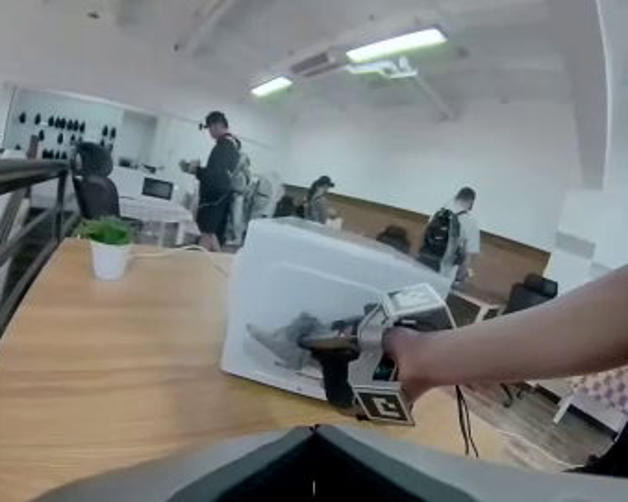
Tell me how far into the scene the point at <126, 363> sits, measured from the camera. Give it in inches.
14.8
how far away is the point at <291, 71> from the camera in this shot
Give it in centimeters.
373.3
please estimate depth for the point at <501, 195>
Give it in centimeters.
293.4
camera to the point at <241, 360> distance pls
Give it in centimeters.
41.1
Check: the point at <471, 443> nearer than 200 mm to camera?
no
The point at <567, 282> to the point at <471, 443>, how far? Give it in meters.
2.903
